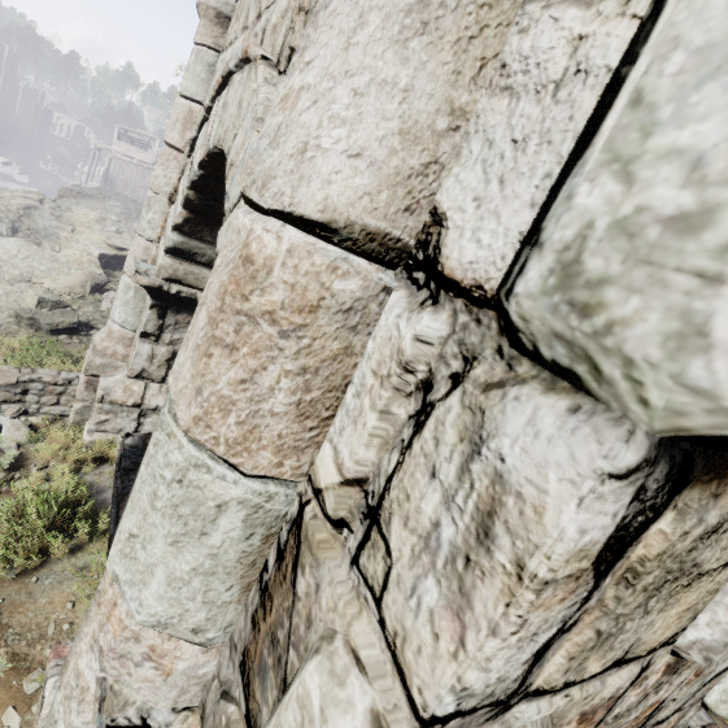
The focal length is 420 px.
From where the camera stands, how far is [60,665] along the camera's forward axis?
2.79 m

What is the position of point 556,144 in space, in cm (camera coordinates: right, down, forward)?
(32, -37, 70)

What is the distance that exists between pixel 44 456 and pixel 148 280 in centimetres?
265

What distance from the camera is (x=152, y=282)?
16.8ft

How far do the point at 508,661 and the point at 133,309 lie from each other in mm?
6495

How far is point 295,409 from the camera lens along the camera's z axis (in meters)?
1.03

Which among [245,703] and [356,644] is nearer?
[356,644]

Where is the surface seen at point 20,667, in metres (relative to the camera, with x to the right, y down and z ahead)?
(-2.69, 2.36, 3.23)

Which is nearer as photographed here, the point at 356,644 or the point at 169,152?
the point at 356,644

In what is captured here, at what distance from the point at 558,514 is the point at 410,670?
39 centimetres

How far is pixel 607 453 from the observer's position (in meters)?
0.54

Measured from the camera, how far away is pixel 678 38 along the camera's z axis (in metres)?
0.51

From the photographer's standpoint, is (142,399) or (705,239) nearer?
(705,239)

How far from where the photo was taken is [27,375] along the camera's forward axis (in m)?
5.86

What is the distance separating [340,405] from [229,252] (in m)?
0.50

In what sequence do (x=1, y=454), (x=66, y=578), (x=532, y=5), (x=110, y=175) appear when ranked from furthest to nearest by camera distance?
(x=110, y=175) > (x=1, y=454) > (x=66, y=578) > (x=532, y=5)

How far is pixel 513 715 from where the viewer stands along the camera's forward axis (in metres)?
0.82

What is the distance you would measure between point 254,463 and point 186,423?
8.5 inches

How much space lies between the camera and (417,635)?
73 centimetres

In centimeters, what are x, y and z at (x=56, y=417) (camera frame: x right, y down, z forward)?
(-472, 81, 624)

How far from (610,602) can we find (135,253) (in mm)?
6461

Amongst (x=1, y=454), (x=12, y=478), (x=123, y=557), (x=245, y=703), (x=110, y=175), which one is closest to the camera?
(x=245, y=703)

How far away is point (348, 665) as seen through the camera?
2.66 ft
